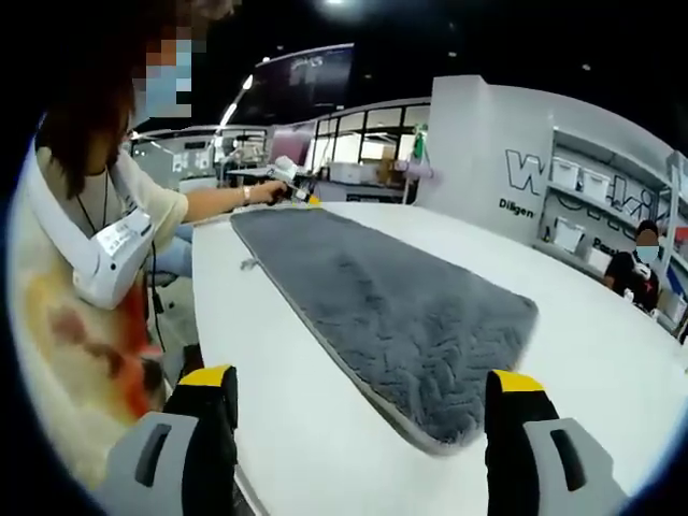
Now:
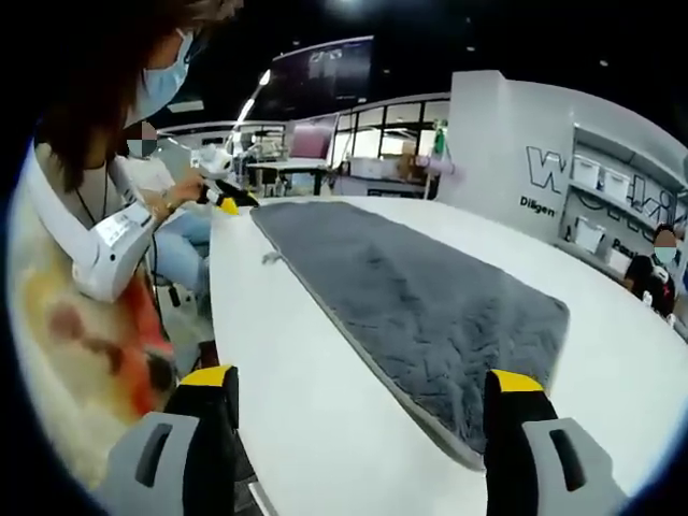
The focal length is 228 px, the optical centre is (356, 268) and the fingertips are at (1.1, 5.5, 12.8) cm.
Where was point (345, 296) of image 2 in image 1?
[316, 298]
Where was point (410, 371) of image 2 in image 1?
[370, 363]
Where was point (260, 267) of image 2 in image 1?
[239, 272]
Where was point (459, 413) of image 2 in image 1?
[416, 401]
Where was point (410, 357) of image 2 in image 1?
[371, 351]
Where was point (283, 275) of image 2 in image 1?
[260, 281]
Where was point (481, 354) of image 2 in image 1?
[439, 349]
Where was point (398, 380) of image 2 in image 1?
[359, 371]
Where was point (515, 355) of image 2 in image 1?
[476, 350]
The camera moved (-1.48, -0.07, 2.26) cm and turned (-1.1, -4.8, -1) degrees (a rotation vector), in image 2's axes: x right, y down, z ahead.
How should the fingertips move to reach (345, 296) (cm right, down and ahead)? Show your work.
Match in image 1: (316, 298)
Lens distortion: too large to triangulate
Depth ≈ 23.9 cm
Right of the camera = (x − centre x) × depth ÷ focal length = (345 − 356) × 23.9 ÷ 228 = -1.2 cm
Down from the camera = (y − centre y) × depth ÷ focal length = (296 − 268) × 23.9 ÷ 228 = 2.9 cm
Offset = (right, down, depth) − fingertips = (-1.2, 2.9, 23.9) − (1.1, 5.5, 12.8) = (-2.3, -2.6, 11.1) cm
Between the fingers? no
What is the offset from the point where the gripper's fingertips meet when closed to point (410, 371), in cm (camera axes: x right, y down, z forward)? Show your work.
Match in image 1: (370, 363)
Lens distortion: too large to triangulate
Depth ≈ 15.2 cm
Right of the camera ≈ 3.9 cm
Down from the camera ≈ 7.6 cm
Offset = (right, down, depth) − fingertips = (3.9, 7.6, 15.2) − (1.1, 5.5, 12.8) = (2.8, 2.1, 2.4) cm
Between the fingers? no
